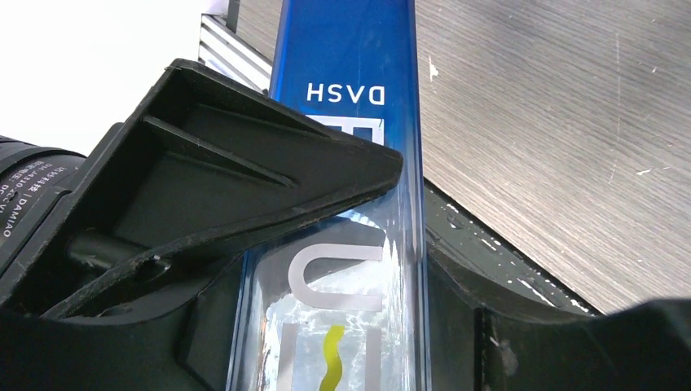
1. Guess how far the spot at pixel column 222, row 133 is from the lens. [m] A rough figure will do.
0.11 m
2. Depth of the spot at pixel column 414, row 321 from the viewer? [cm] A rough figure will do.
11 cm
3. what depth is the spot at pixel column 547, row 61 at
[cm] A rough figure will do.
28 cm
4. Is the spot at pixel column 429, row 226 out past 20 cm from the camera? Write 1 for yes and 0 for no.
1
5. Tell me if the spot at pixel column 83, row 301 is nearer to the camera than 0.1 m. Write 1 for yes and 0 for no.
1
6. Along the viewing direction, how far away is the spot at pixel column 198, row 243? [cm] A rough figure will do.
9 cm
